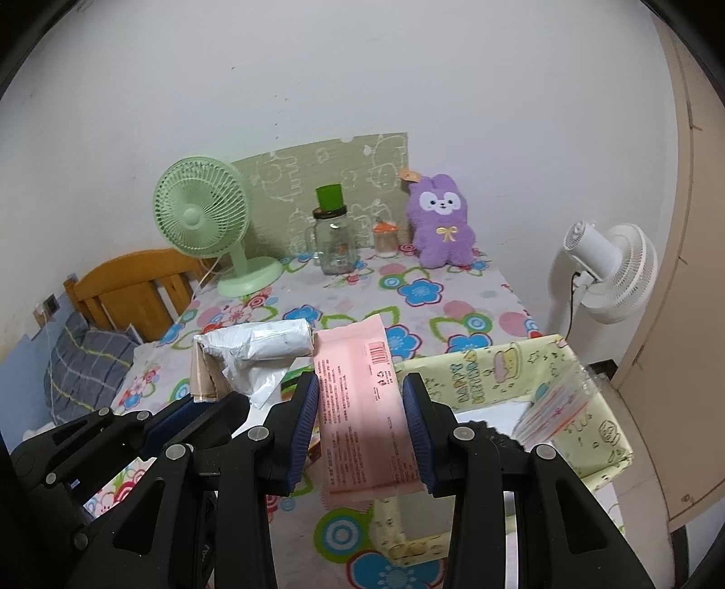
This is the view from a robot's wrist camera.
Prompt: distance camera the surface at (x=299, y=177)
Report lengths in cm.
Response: 60.6 centimeters

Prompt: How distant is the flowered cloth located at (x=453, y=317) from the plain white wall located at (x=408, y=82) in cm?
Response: 52.3 centimeters

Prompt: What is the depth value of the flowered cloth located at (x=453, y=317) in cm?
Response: 42.7 centimeters

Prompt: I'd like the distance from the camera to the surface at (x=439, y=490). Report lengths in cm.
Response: 6.4 centimeters

